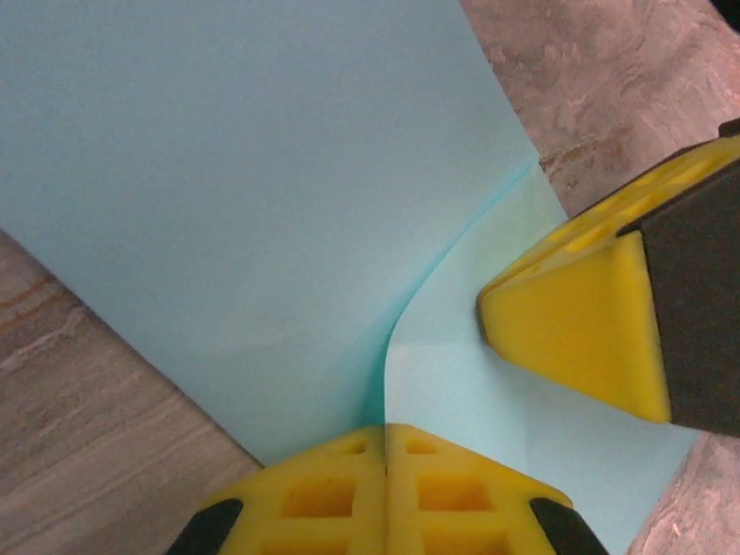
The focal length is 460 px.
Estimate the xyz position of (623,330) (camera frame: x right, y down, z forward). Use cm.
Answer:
(4.5, 0.9, 8.0)

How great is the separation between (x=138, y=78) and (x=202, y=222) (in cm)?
2.4

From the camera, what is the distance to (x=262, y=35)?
8.2cm

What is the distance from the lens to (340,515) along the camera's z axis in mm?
72

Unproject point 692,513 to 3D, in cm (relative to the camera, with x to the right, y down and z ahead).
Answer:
(12.3, 9.0, 17.2)

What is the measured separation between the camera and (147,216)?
7.2cm

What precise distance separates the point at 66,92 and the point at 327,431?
7.1 cm

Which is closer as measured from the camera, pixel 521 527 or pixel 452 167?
pixel 521 527

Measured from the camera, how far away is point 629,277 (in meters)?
0.08

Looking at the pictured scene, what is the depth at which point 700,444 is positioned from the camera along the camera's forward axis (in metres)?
0.17

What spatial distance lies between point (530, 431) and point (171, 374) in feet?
0.30

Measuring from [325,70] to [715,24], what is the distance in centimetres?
18.2

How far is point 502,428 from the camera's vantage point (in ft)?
0.38

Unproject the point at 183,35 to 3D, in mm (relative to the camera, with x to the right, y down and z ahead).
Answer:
(-30, -39, 75)

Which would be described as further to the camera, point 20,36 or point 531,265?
point 531,265

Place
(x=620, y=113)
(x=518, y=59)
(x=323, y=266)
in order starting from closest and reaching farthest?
(x=323, y=266) < (x=518, y=59) < (x=620, y=113)

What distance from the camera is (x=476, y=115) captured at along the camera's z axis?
110 millimetres

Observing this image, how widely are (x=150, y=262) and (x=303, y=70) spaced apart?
44mm

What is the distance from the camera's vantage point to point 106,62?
0.07 metres

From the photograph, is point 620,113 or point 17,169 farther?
point 620,113

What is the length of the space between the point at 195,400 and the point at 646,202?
94mm

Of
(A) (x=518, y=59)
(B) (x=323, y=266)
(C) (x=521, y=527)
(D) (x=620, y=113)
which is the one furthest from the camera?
(D) (x=620, y=113)

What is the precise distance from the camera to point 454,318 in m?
0.11
